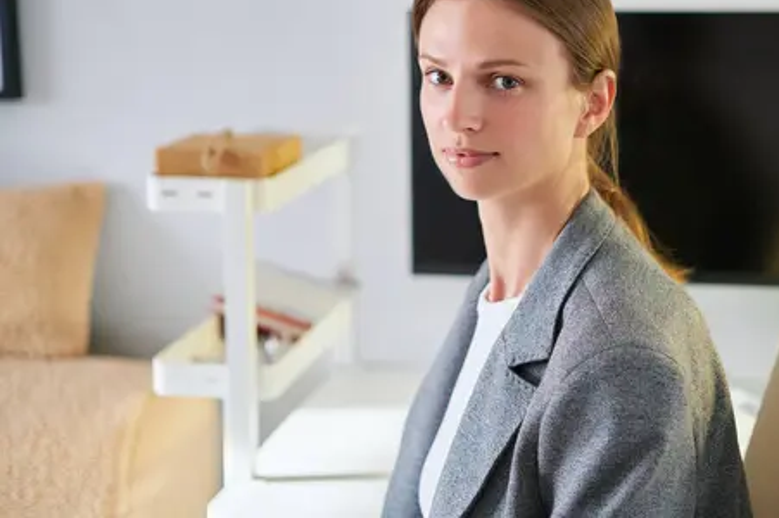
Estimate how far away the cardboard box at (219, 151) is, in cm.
171.6
